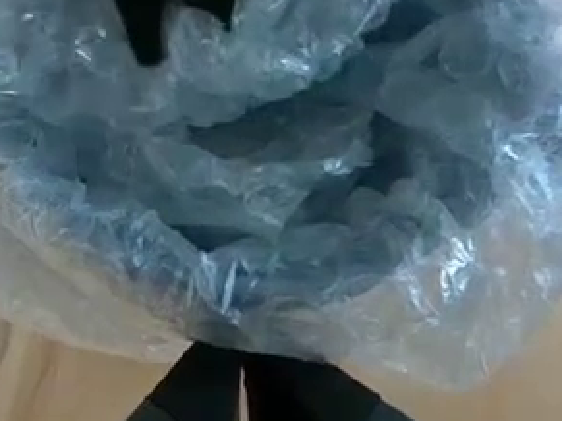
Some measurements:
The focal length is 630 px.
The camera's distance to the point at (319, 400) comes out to 0.074 metres.
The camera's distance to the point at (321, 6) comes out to 0.114 metres.
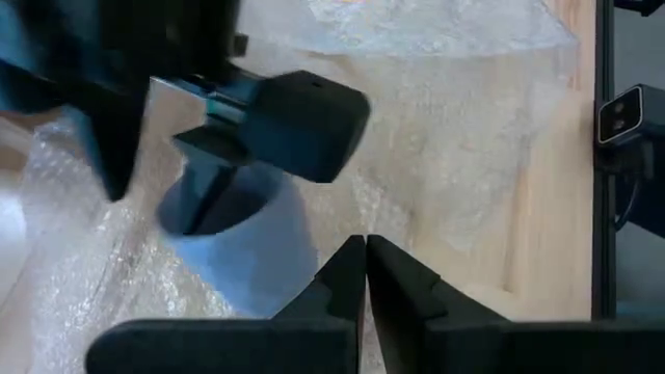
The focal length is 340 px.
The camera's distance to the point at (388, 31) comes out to 0.371 metres.
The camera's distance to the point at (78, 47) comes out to 0.120 metres.
